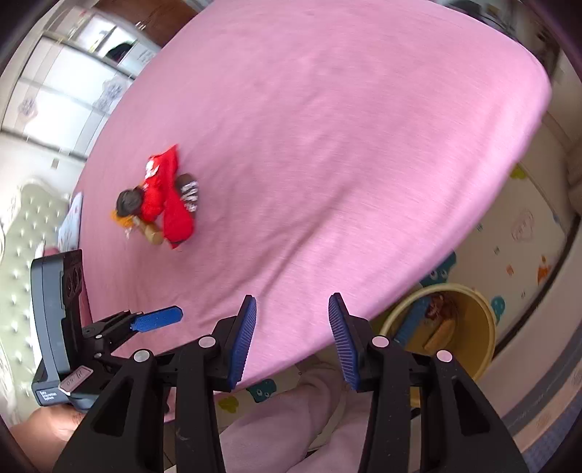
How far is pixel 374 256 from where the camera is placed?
0.722 feet

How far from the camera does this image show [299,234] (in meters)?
0.248

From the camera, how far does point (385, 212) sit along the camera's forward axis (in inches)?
8.33

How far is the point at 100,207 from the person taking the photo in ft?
2.223

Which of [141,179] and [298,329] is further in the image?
[141,179]

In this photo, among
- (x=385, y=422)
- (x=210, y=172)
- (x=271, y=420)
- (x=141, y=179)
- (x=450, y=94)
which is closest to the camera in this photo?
(x=385, y=422)

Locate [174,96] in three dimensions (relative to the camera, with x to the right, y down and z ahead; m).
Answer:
(-0.351, -0.449, 0.501)

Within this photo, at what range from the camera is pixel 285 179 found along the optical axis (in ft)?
0.895

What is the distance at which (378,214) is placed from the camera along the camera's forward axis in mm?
214

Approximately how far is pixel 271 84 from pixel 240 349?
398mm

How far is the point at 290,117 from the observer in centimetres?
28.6

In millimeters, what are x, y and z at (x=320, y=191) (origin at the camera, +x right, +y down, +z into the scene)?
(34, -60, 247)

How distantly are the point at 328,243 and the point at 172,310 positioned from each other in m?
0.183

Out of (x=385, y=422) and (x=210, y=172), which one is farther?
(x=210, y=172)

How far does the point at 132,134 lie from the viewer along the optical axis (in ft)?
2.034

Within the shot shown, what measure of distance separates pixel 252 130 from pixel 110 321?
1.071 feet

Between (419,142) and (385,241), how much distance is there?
11.8 centimetres
